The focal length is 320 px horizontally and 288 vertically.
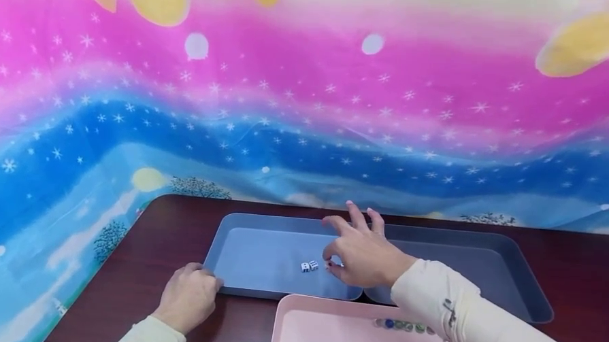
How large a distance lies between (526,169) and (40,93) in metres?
0.767

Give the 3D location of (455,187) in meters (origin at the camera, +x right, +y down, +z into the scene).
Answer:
(0.264, 0.034, 0.594)

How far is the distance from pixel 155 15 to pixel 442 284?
497 mm

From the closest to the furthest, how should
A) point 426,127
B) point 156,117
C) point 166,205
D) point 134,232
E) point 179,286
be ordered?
point 179,286
point 426,127
point 156,117
point 134,232
point 166,205

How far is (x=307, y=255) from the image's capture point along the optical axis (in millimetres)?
605

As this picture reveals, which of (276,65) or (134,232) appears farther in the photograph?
(134,232)

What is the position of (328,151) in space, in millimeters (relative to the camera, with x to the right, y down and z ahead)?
(41, -37, 577)

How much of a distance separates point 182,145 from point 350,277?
40.9cm

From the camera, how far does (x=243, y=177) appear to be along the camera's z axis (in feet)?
2.083

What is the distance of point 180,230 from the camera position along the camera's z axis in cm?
68.8

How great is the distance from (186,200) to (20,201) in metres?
0.386

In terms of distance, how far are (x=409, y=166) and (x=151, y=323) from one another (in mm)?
469

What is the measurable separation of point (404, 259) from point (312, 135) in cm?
27.7

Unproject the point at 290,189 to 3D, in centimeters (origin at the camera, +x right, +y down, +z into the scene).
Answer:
(-3.1, 4.5, 67.5)

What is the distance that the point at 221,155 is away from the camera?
590 mm

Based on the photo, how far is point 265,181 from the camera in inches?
25.50

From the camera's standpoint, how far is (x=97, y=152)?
21.48 inches

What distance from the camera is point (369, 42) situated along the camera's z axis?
451 millimetres

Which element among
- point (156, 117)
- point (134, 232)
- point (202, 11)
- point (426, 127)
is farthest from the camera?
point (134, 232)

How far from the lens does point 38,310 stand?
41.0 cm

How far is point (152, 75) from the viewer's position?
19.44 inches

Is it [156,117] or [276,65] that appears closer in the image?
[276,65]

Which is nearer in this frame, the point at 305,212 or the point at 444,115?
the point at 444,115
